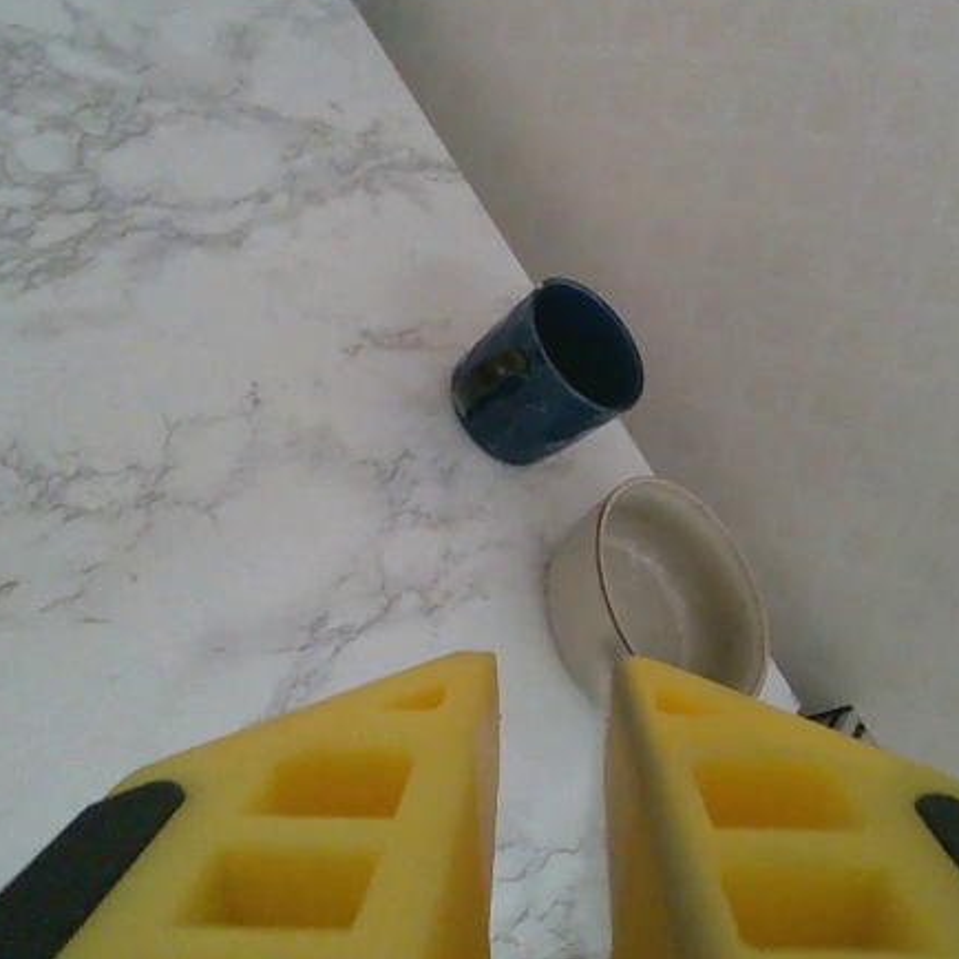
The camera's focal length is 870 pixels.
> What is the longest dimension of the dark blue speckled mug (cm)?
At its longest, the dark blue speckled mug measures roughly 11.7 centimeters.
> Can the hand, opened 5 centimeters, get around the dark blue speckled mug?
No.
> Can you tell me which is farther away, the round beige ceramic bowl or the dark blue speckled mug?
Of the round beige ceramic bowl and the dark blue speckled mug, the one sitting further away is the round beige ceramic bowl.
